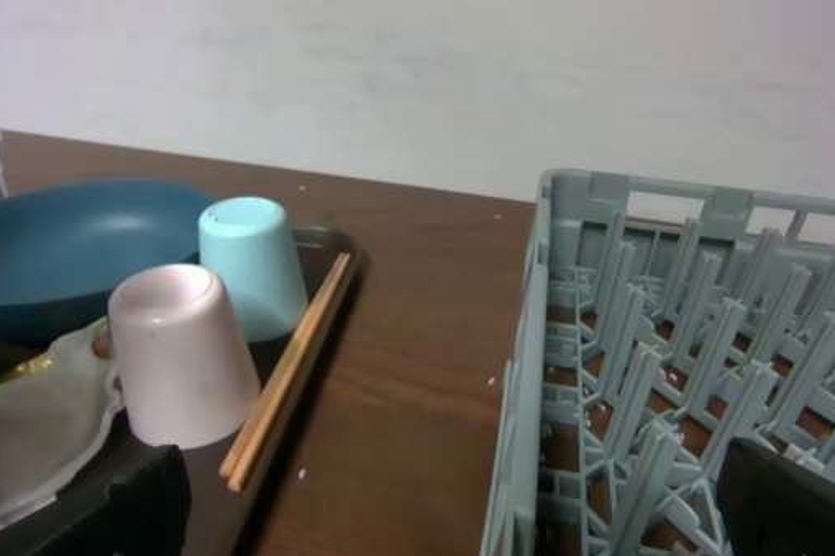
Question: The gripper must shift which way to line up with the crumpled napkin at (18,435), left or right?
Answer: Left.

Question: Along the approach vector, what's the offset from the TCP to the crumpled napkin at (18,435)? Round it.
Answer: About 15 centimeters.

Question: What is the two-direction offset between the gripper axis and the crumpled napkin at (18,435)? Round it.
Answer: Left: 23 centimeters and down: 11 centimeters.

